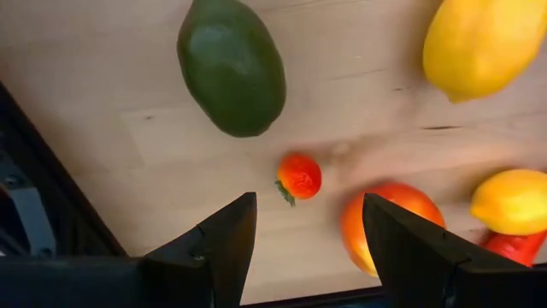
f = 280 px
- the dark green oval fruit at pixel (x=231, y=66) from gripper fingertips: 7.0 cm
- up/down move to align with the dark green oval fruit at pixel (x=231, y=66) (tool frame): up 5.1 cm
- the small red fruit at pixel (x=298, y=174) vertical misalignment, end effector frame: down 2.5 cm
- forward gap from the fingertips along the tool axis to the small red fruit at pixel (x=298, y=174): 8.5 cm
